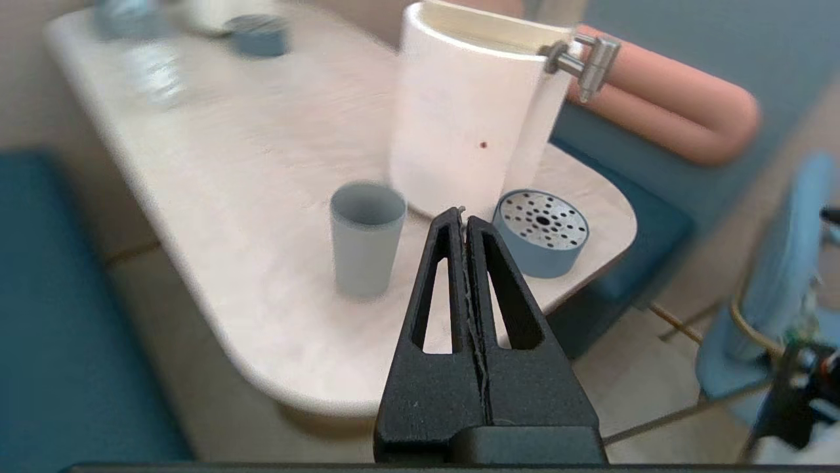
Query: Quick one: is the cup located at x=369, y=205 under 3.2 cm wide? True or false?
Result: false
Query: What's the span of the cup located at x=369, y=205 along its longest direction, in cm? Round it.
Result: 13 cm
